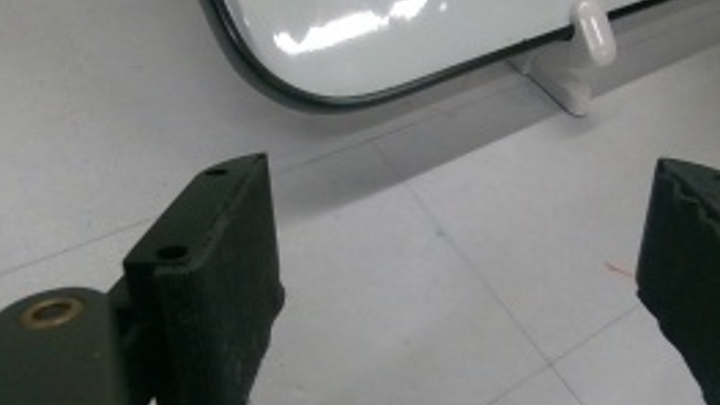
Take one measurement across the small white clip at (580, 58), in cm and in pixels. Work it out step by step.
Real span ≈ 3.1 cm
Endpoints: (546, 89), (612, 31)
Apparent span = √((612 - 546)² + (89 - 31)²) = 88 px
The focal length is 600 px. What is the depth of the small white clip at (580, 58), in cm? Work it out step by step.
Distance = focal length × real span / apparent span = 600 × 3.1 / 88 = 21.1 cm
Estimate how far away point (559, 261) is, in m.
0.18
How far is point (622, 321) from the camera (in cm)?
17.1
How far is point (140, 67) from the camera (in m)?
0.20
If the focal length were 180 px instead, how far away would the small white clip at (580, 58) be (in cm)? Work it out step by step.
Distance = focal length × real span / apparent span = 180 × 3.1 / 88 = 6.3 cm
